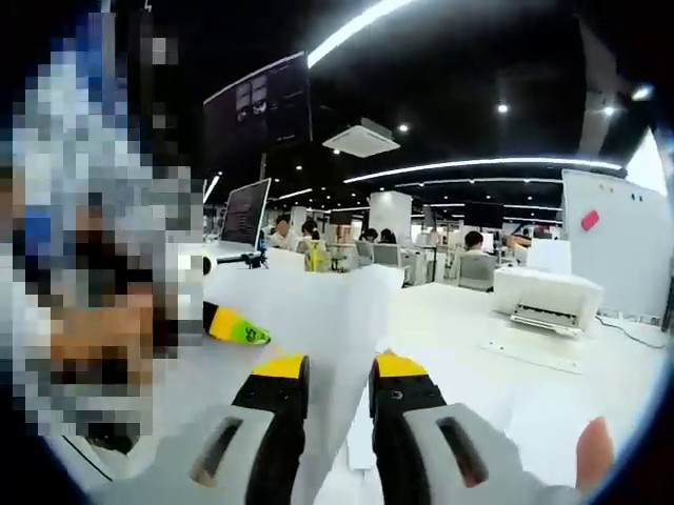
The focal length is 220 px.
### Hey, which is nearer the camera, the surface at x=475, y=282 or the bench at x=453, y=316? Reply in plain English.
The bench at x=453, y=316 is closest.

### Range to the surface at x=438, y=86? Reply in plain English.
Close to 1.87 m.

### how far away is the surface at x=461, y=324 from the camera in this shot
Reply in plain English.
The depth is 0.51 m.

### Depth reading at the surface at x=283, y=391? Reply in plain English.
It's about 0.07 m away.

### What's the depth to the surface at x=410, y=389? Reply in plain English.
The camera is 0.07 m from the surface at x=410, y=389.

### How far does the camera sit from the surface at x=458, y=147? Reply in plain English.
3.23 m from the camera.

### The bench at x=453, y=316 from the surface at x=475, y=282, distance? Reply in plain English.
roughly 1.85 m

